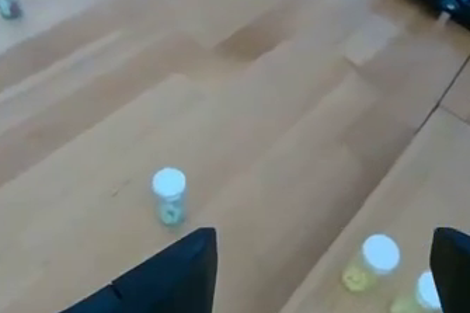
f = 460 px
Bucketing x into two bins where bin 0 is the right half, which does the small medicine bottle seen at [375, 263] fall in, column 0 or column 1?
column 0
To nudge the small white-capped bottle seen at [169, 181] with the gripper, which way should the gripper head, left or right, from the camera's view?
left
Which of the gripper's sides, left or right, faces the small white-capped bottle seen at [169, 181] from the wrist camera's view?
left
